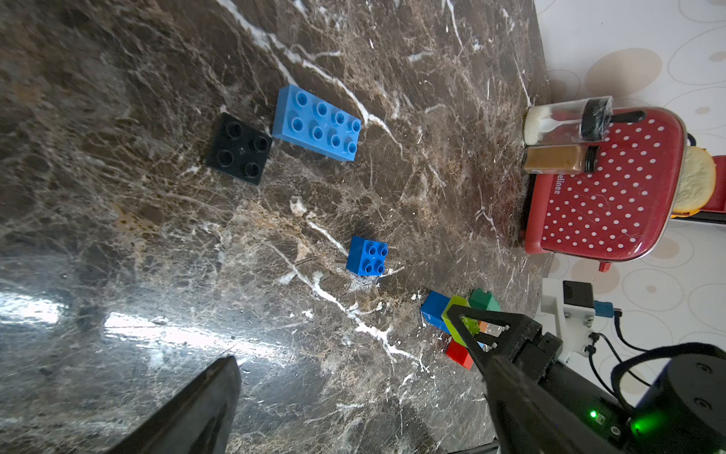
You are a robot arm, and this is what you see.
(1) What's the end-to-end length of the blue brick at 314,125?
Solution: I'd put the blue brick at 314,125 at 66mm.
